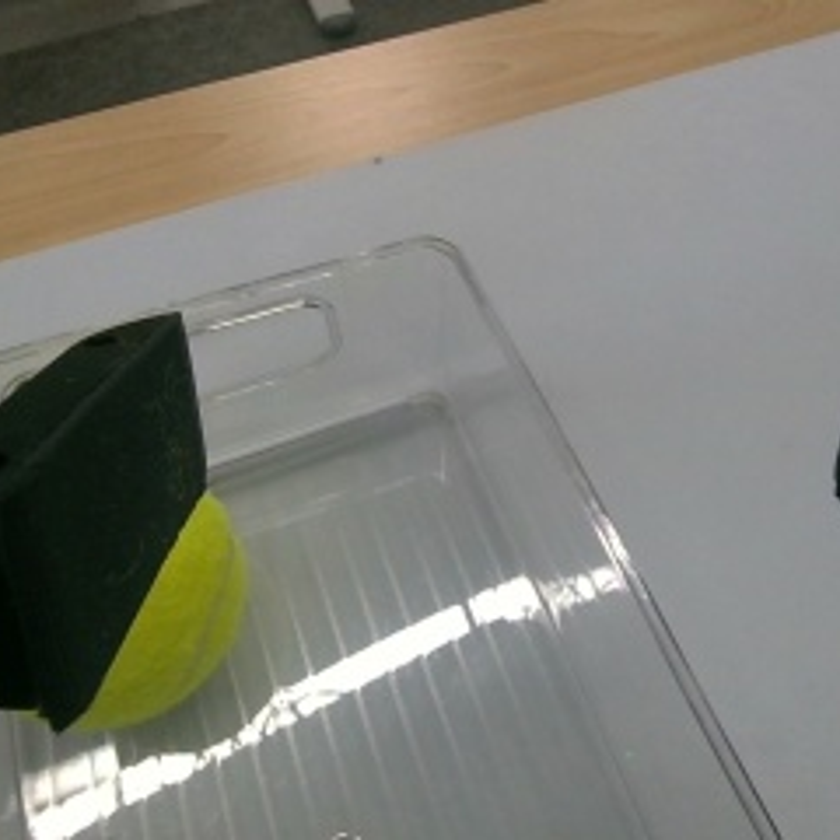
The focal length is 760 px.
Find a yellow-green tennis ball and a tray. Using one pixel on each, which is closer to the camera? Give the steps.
Yellow-green tennis ball: at (180, 635), depth: about 17.7 cm
Tray: at (449, 694), depth: about 21.4 cm
Comparison: 17.7 < 21.4
Closer: yellow-green tennis ball
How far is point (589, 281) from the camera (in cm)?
29.1
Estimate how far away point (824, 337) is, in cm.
28.1
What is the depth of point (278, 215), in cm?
30.5
